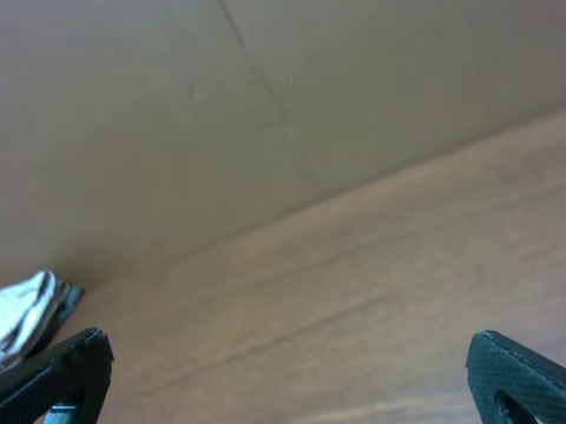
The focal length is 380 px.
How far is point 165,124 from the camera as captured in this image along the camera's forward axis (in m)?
0.601

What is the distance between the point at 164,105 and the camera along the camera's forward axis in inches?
23.03

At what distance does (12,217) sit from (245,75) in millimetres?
529

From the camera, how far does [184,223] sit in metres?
0.696

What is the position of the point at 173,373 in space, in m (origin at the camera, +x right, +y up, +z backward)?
(-0.130, -0.193, -0.457)

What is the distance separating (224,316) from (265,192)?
22.8 cm

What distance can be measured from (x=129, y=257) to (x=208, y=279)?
0.229 m

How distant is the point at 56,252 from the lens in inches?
30.03

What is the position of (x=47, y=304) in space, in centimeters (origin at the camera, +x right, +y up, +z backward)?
(-44.5, -17.5, -72.5)

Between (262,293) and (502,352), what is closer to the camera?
(502,352)

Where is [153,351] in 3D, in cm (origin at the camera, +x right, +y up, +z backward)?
(-17.4, -18.9, -51.8)

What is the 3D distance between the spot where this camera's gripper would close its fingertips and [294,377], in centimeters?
30.0

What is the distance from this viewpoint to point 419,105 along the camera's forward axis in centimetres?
55.6

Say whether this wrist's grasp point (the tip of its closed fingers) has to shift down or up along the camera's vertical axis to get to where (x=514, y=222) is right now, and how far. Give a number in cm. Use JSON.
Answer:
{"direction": "up", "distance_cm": 2.4}

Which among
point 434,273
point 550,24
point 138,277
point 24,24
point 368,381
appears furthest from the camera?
point 138,277

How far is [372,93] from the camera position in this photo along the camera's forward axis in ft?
1.818

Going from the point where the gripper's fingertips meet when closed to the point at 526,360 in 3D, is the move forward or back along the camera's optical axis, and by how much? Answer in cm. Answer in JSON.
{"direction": "back", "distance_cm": 2.2}

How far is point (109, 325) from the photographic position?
2.116ft

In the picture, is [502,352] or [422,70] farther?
[422,70]

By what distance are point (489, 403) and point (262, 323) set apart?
1.279ft

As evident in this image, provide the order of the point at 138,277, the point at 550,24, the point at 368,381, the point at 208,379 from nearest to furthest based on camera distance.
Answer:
the point at 368,381 < the point at 208,379 < the point at 550,24 < the point at 138,277

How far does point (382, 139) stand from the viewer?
587mm

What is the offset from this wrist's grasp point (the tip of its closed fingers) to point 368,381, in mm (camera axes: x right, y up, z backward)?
(72, -110, -231)

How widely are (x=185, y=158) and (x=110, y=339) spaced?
310mm

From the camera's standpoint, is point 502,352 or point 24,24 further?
point 24,24

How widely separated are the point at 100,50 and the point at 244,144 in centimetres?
24.5

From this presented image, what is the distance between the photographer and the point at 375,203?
0.560 meters
